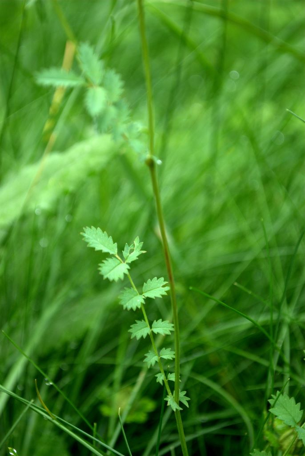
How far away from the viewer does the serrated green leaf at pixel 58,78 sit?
It's 35.2 centimetres away.
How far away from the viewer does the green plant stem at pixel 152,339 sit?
It's 31.3 centimetres away.
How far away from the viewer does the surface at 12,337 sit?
It's 47.0 centimetres away.
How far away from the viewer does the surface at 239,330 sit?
It's 46.8 centimetres away.
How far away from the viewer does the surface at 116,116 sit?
It's 33.3 centimetres away.
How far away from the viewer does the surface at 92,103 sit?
It's 32.9 centimetres away.
